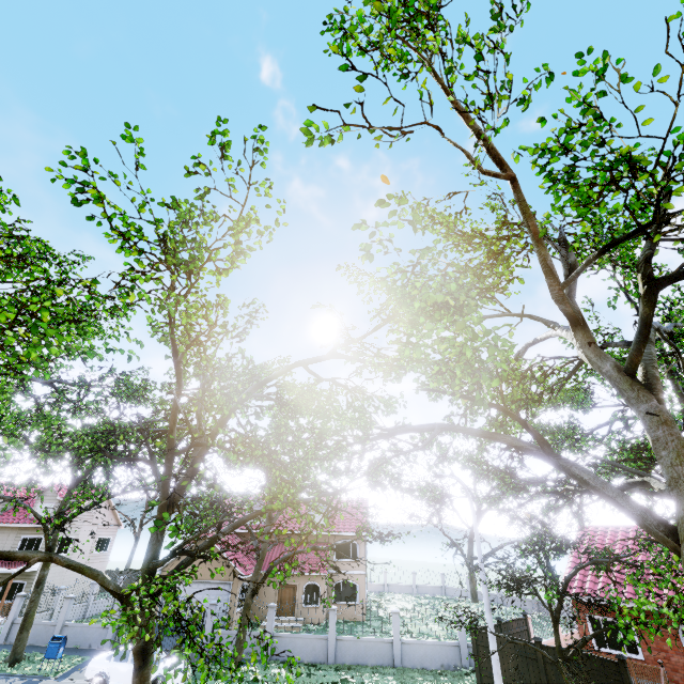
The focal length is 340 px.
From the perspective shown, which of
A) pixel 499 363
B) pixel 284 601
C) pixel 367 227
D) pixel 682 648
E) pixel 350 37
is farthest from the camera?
pixel 284 601

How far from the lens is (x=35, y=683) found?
15.9m

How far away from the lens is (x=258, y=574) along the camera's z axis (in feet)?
63.2

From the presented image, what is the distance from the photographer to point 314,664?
62.0 ft

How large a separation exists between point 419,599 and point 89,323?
4397 cm

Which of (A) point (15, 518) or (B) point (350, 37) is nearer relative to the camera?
(B) point (350, 37)

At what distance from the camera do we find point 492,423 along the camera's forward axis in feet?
28.8

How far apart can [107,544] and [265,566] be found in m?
17.3

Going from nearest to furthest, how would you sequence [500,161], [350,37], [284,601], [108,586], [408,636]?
[500,161], [350,37], [108,586], [408,636], [284,601]

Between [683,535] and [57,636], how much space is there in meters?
26.3

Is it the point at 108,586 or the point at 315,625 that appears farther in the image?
the point at 315,625

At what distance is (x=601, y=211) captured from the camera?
482 centimetres

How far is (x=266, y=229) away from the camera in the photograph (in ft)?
22.2

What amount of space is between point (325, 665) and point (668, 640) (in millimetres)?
19115

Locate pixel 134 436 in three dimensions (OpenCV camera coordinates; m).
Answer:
(-6.78, 3.09, 11.16)

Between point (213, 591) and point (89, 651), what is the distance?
7.30 metres

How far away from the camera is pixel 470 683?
16.5 m

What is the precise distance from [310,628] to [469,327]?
100ft

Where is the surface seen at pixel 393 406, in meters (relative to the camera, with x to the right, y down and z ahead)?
(1.74, 2.17, 11.48)

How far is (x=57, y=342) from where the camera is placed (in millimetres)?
5117

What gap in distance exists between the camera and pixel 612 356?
1310cm

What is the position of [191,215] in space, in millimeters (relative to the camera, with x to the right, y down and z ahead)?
(-2947, -2485, 6711)

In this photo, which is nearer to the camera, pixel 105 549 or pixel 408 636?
pixel 408 636
